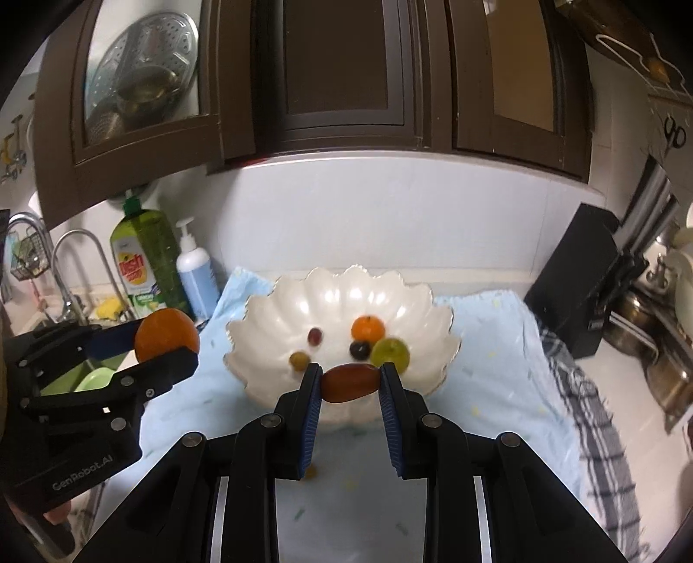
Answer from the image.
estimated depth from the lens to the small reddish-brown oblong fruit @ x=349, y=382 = 0.114 m
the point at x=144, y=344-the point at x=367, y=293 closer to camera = The point at x=144, y=344
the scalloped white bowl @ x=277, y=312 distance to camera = 0.393 m
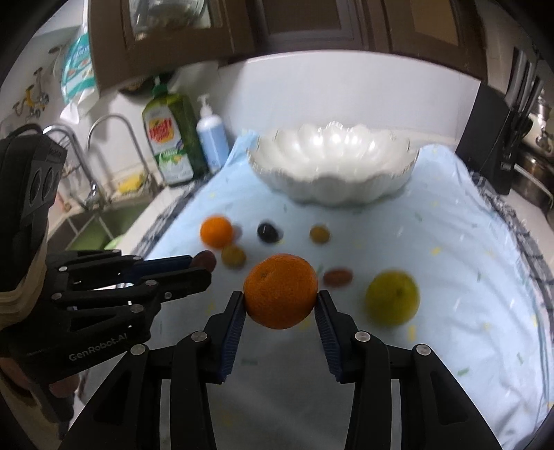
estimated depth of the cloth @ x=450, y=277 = 0.174 m
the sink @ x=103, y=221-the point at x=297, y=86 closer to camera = The point at x=297, y=86
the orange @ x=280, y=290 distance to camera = 0.105 m
